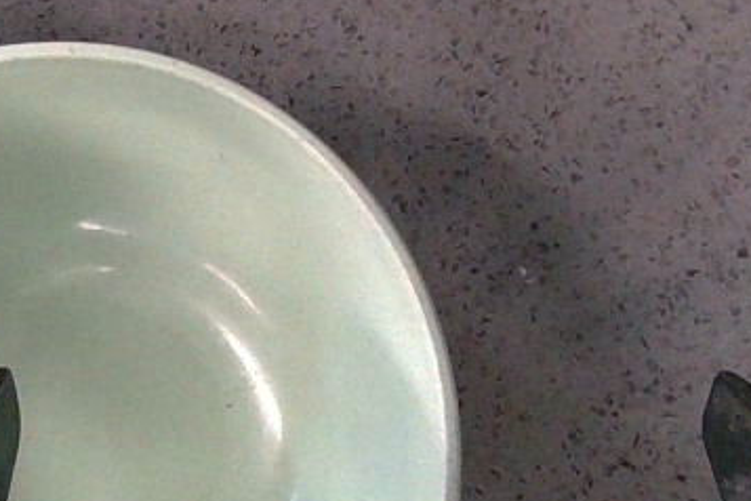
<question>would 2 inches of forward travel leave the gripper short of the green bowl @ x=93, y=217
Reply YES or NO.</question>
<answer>YES</answer>
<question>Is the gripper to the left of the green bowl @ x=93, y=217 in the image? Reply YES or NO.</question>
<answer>NO</answer>
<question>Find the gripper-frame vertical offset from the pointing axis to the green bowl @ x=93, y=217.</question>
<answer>0.9 inches down</answer>
